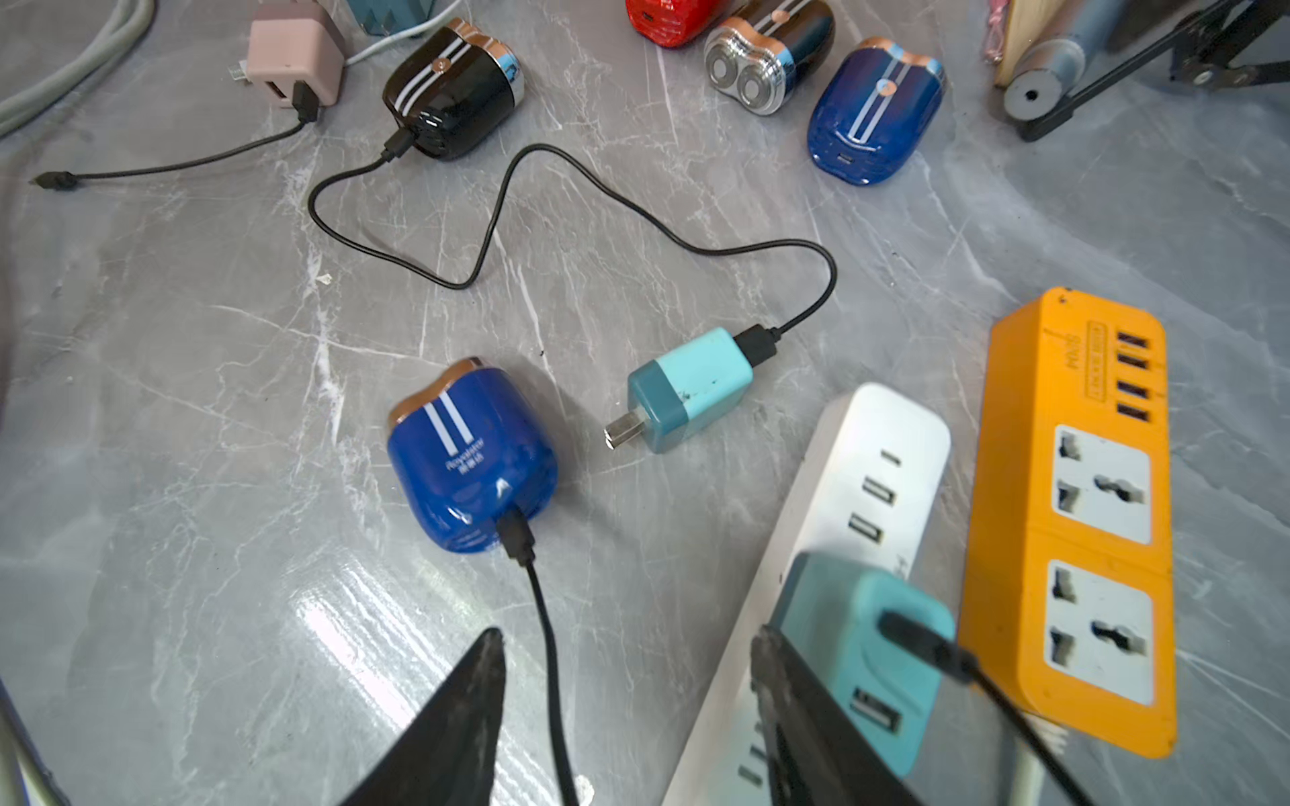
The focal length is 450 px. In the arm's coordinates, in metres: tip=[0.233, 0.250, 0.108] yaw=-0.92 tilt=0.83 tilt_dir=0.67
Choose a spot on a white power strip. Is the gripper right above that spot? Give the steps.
White power strip: pixel (857, 508)
Going straight down, the gripper lands at: (637, 618)
Gap right in the image ≈ 0.079 m
Gap up in the image ≈ 0.036 m
Image right, in the arm's axes = (cos(yaw), sin(yaw)) = (cos(-0.92), sin(-0.92)) = (0.606, -0.796)
Image up, in the arm's axes = (-sin(yaw), cos(yaw)) = (0.796, 0.606)
Move = gap right × image right + gap up × image up = 0.079 × (0.606, -0.796) + 0.036 × (0.796, 0.606) = (0.077, -0.041) m
New position = tip + move = (0.233, 0.250) + (0.077, -0.041) = (0.310, 0.209) m
Length of the move = √(0.077² + (-0.041)²) = 0.087 m
Lined up (within 0.02 m)? 0.087 ≥ 0.02, so no
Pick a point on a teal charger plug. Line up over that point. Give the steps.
Teal charger plug: pixel (692, 384)
Going straight down, the gripper lands at: (637, 618)
Gap right in the image ≈ 0.021 m
Gap up in the image ≈ 0.078 m
Image right, in the arm's axes = (cos(yaw), sin(yaw)) = (cos(-0.92), sin(-0.92)) = (0.606, -0.796)
Image up, in the arm's axes = (-sin(yaw), cos(yaw)) = (0.796, 0.606)
Move = gap right × image right + gap up × image up = 0.021 × (0.606, -0.796) + 0.078 × (0.796, 0.606) = (0.075, 0.031) m
New position = tip + move = (0.233, 0.250) + (0.075, 0.031) = (0.308, 0.281) m
Length of the move = √(0.075² + 0.031²) = 0.081 m
Already lined up (within 0.02 m)? 0.081 ≥ 0.02, so no
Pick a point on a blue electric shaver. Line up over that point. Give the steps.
Blue electric shaver: pixel (880, 102)
Going straight down, the gripper lands at: (637, 618)
Gap right in the image ≈ 0.122 m
Gap up in the image ≈ 0.225 m
Image right, in the arm's axes = (cos(yaw), sin(yaw)) = (cos(-0.92), sin(-0.92)) = (0.606, -0.796)
Image up, in the arm's axes = (-sin(yaw), cos(yaw)) = (0.796, 0.606)
Move = gap right × image right + gap up × image up = 0.122 × (0.606, -0.796) + 0.225 × (0.796, 0.606) = (0.253, 0.039) m
New position = tip + move = (0.233, 0.250) + (0.253, 0.039) = (0.486, 0.289) m
Length of the move = √(0.253² + 0.039²) = 0.256 m
Already lined up (within 0.02 m)? 0.256 ≥ 0.02, so no
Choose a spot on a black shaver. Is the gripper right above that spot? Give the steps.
Black shaver: pixel (454, 91)
Going straight down, the gripper lands at: (637, 618)
Gap right in the image ≈ -0.097 m
Gap up in the image ≈ 0.237 m
Image right, in the arm's axes = (cos(yaw), sin(yaw)) = (cos(-0.92), sin(-0.92)) = (0.606, -0.796)
Image up, in the arm's axes = (-sin(yaw), cos(yaw)) = (0.796, 0.606)
Move = gap right × image right + gap up × image up = -0.097 × (0.606, -0.796) + 0.237 × (0.796, 0.606) = (0.130, 0.221) m
New position = tip + move = (0.233, 0.250) + (0.130, 0.221) = (0.363, 0.471) m
Length of the move = √(0.130² + 0.221²) = 0.256 m
Lined up (within 0.02 m)? 0.256 ≥ 0.02, so no
